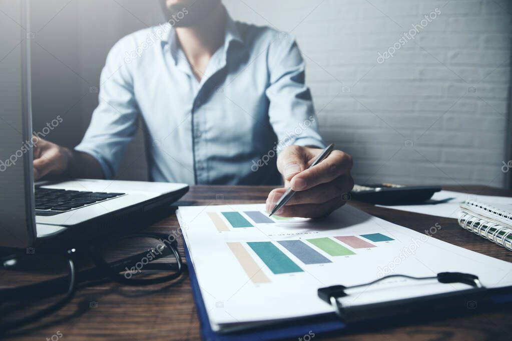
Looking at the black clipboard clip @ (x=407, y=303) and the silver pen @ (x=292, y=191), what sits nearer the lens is the black clipboard clip.
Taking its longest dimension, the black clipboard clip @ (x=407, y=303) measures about 12 centimeters.
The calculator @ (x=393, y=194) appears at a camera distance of 60 centimeters.
